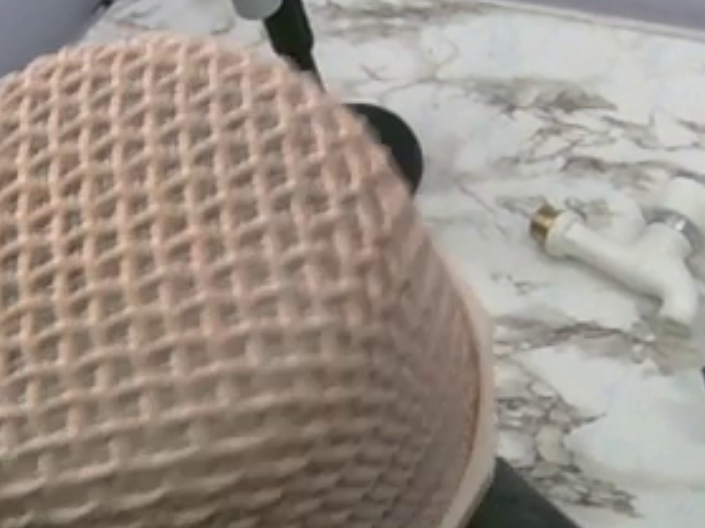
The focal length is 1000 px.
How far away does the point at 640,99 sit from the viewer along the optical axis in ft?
2.10

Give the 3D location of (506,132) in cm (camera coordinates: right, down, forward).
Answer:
(9.9, -8.3, 64.9)

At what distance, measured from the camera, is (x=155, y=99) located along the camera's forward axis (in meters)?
0.08

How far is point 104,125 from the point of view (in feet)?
0.26

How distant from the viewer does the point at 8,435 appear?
7.0 cm

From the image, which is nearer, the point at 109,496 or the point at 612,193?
the point at 109,496

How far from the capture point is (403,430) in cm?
7.9

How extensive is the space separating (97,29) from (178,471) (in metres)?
0.81

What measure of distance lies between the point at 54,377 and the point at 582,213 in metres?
0.55

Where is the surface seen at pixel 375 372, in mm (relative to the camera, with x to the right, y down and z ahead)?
(2, 8, 75)

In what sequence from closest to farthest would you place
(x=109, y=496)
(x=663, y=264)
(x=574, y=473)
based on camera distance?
(x=109, y=496), (x=574, y=473), (x=663, y=264)

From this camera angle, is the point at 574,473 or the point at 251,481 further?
the point at 574,473

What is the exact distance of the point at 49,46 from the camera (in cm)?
86.0

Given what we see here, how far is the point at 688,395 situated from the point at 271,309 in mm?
471

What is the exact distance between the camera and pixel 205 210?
76mm

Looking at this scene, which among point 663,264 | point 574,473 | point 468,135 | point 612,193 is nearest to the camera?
point 574,473

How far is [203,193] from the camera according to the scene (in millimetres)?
76

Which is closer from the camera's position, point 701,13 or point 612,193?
point 612,193

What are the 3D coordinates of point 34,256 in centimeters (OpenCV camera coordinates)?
(-2.4, 0.0, 7.5)

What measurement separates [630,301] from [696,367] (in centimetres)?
5.4

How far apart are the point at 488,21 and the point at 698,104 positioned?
0.17 m

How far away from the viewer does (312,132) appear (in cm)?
7.9

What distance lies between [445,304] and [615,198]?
53.1cm
